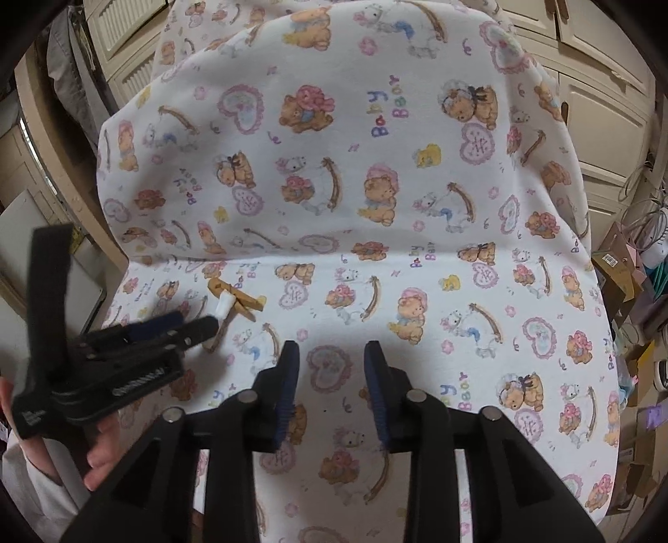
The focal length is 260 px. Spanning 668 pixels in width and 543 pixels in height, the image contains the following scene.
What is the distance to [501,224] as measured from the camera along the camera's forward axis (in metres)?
0.168

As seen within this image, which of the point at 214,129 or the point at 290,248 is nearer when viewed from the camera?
the point at 214,129

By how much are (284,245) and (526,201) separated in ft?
0.709

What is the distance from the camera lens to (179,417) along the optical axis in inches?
2.50

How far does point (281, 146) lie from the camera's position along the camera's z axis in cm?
14.4

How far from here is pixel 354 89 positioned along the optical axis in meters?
0.112

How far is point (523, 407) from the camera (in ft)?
0.390

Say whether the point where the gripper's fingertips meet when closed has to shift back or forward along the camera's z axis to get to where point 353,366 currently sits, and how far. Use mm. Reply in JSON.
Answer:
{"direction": "forward", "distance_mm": 39}

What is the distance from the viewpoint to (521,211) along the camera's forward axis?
0.166 m

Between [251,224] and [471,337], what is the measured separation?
0.194 m

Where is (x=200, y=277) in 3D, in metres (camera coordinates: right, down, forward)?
(-0.146, -0.005, 0.257)

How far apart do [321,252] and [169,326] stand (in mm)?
153

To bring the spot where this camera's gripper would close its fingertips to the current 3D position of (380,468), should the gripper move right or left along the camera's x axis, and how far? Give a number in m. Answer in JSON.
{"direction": "right", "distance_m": 0.028}

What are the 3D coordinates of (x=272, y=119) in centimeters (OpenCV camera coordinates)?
(-3.6, -9.9, 13.0)

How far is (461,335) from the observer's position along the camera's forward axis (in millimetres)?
164

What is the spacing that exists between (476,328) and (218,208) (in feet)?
0.738

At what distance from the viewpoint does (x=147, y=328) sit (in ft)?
0.560

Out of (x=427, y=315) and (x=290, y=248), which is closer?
(x=427, y=315)

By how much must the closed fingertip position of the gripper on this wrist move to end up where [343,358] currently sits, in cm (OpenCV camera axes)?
(0.7, 1.7, 4.4)

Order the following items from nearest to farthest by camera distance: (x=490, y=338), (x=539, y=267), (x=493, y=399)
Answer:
(x=493, y=399)
(x=490, y=338)
(x=539, y=267)

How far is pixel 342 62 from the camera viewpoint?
100 mm

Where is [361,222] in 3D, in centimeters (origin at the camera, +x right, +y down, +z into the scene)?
(2.2, -4.4, 18.7)

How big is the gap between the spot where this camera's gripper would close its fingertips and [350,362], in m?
0.047

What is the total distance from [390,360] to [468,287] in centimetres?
8.8

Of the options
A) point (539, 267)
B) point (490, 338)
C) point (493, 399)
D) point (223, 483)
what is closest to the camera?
point (223, 483)

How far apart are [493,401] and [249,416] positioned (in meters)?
0.148

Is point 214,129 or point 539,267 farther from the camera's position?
point 539,267
